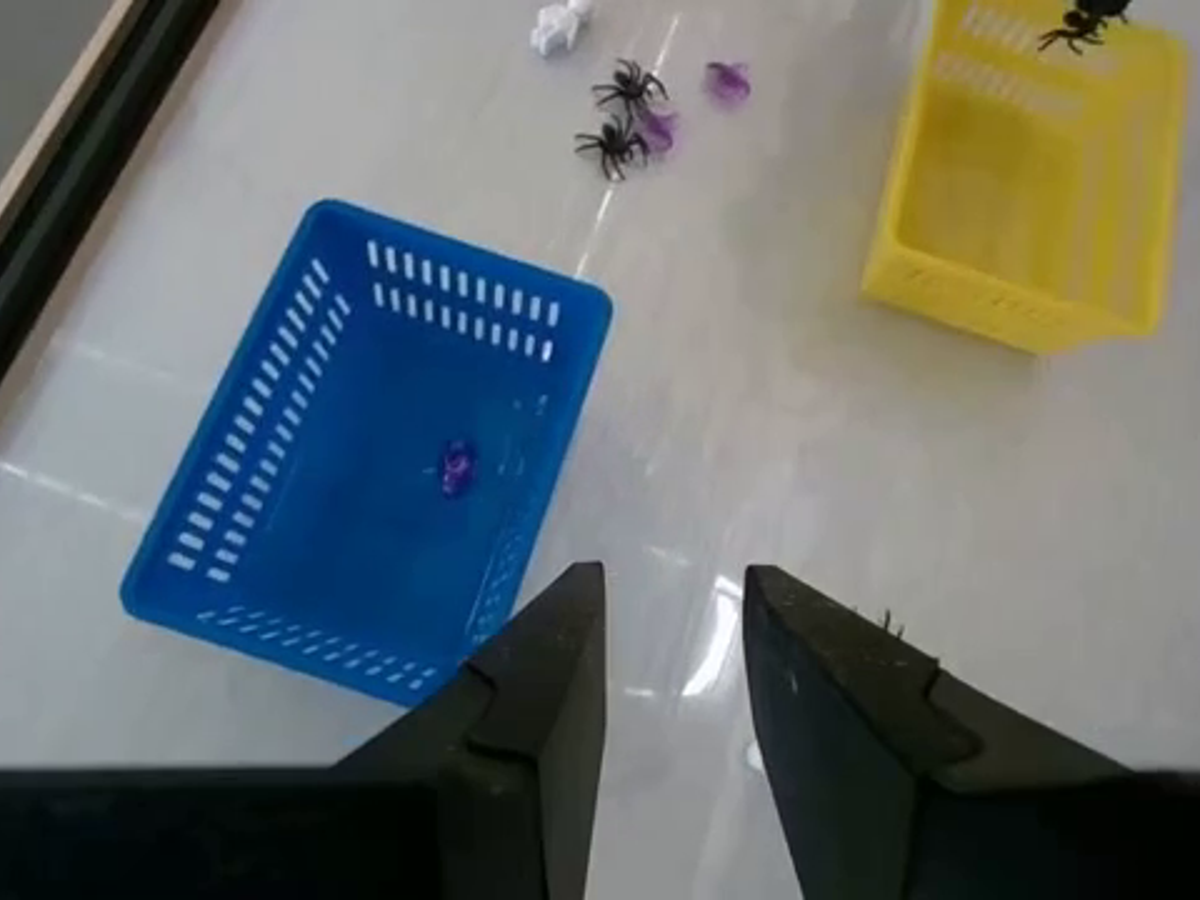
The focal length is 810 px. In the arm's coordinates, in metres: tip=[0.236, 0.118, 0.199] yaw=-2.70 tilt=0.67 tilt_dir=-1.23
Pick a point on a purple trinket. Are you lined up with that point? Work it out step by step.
Purple trinket: at (453, 468)
Where the gripper would land if lowered vertically: (591, 678)
Error right in the image ≈ -0.055 m
Error up in the image ≈ 0.079 m
Image right, in the arm's axes = (cos(yaw), sin(yaw)) = (cos(-2.70), sin(-2.70)) = (-0.904, -0.427)
Image up, in the arm's axes = (-sin(yaw), cos(yaw)) = (0.427, -0.904)
Move = error right · image right + error up · image up = -0.055 · (-0.904, -0.427) + 0.079 · (0.427, -0.904) = (0.083, -0.048) m
Target = tip + move = (0.236, 0.118) + (0.083, -0.048) = (0.319, 0.070) m
Length of the move = √(0.083² + (-0.048)²) = 0.096 m
Lined up (within 0.02 m)? 0.096 ≥ 0.02, so no
